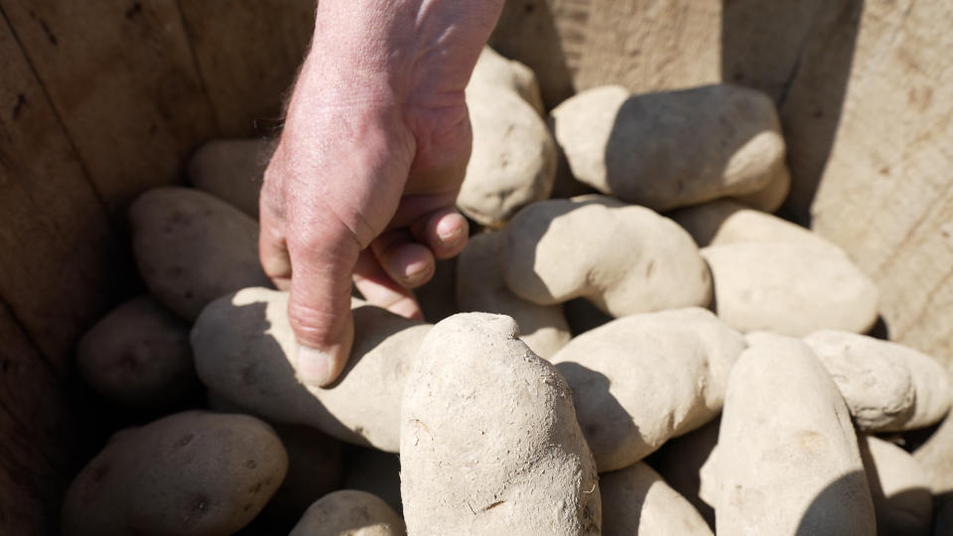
Give me the width of the potato at (271, 381), please. Use millimetres.
56 mm
What's the camera's distance to the potato at (271, 381)? Use millimetres.
368 mm
